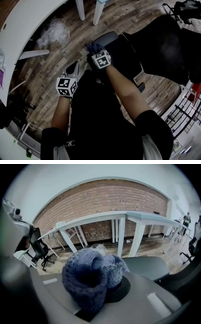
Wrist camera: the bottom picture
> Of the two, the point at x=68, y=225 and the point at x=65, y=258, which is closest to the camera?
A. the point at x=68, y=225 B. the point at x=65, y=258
A
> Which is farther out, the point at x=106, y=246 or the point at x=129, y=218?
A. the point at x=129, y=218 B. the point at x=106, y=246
B
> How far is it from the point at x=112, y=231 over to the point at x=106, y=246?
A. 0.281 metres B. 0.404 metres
B
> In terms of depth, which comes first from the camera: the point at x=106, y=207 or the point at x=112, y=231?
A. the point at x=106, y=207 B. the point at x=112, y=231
A
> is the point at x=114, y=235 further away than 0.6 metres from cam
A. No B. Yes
B
